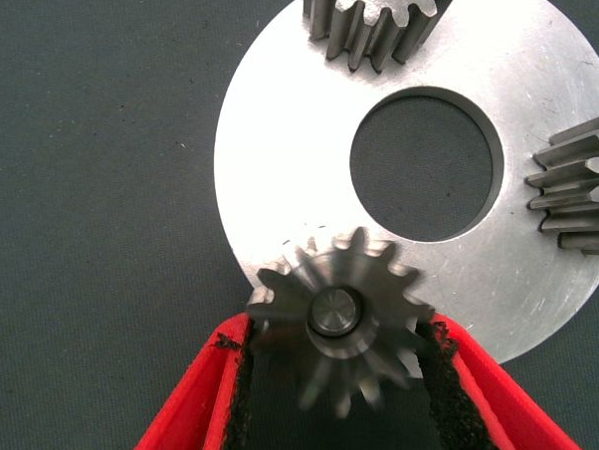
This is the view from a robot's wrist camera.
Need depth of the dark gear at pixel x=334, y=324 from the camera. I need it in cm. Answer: 8.8 centimeters.
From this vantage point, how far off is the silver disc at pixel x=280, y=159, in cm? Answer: 12.7 centimeters.
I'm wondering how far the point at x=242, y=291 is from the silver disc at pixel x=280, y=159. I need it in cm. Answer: 4.6 centimeters.
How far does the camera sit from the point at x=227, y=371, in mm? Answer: 76 millimeters.
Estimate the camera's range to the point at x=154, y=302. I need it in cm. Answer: 13.1 centimeters.
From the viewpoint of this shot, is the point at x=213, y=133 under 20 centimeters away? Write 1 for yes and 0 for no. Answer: 1
